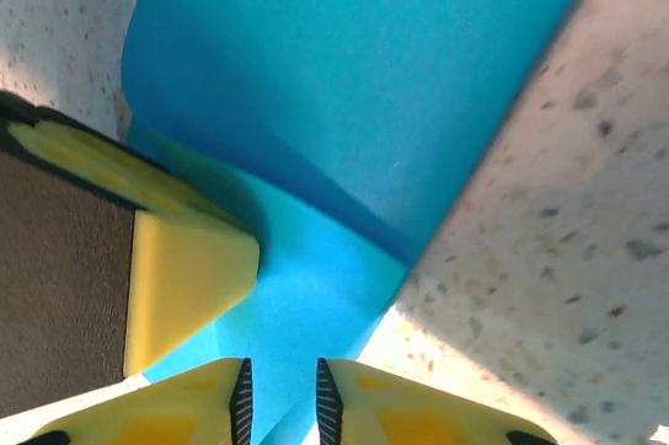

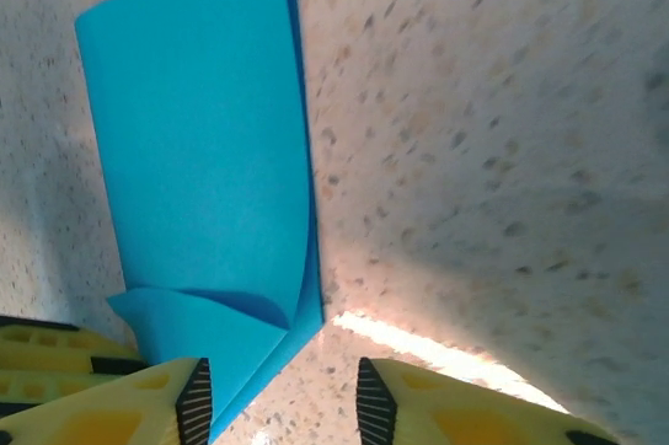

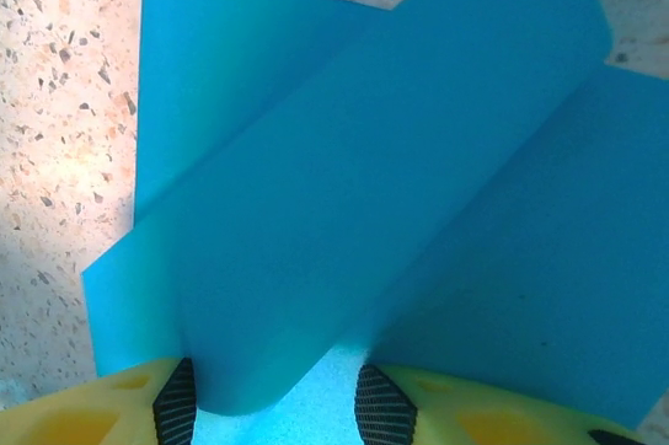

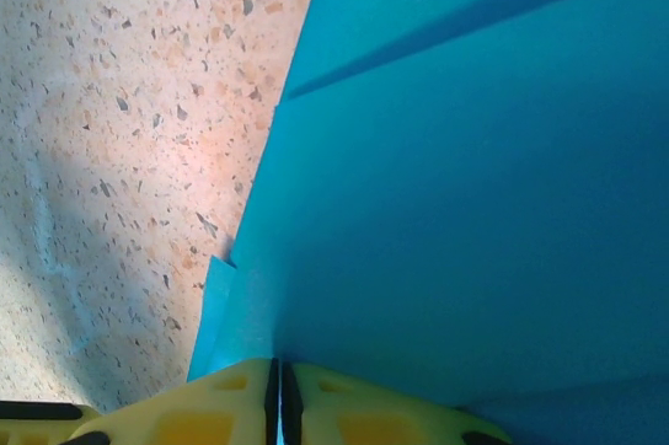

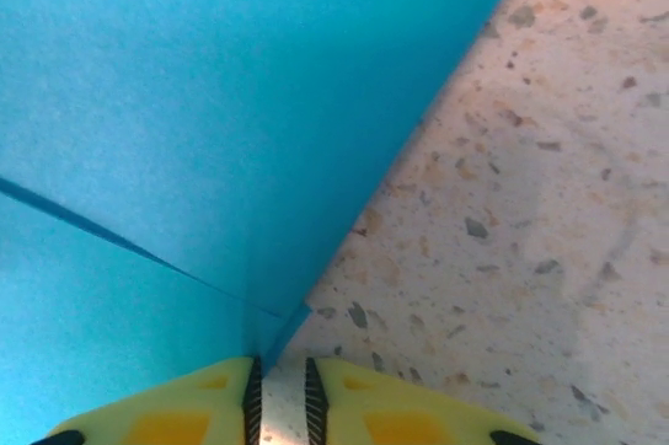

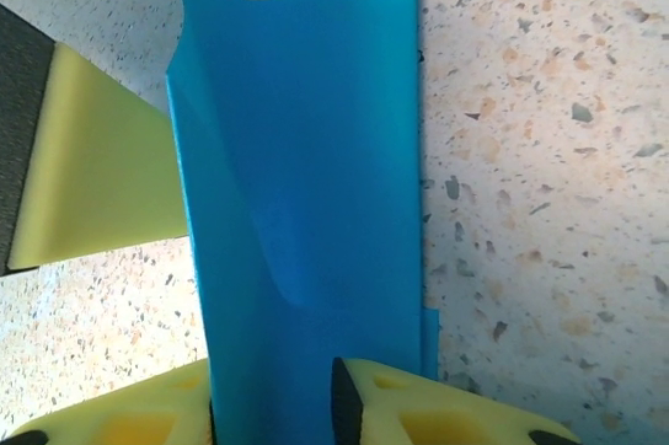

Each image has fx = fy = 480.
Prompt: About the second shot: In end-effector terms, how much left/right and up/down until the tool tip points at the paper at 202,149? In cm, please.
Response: left 2.4 cm, up 2.2 cm

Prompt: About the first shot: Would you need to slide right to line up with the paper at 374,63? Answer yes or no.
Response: yes

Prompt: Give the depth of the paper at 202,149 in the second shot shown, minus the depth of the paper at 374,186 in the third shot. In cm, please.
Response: 7.5 cm

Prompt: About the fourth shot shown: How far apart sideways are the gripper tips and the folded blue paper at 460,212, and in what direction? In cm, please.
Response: right 2.2 cm

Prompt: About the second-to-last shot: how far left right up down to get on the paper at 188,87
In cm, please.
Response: left 1.7 cm, up 5.2 cm

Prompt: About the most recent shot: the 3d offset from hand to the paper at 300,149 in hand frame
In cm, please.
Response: right 0.5 cm, up 2.9 cm, forward 5.2 cm

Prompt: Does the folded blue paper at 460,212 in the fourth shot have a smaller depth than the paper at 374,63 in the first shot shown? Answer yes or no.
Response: yes

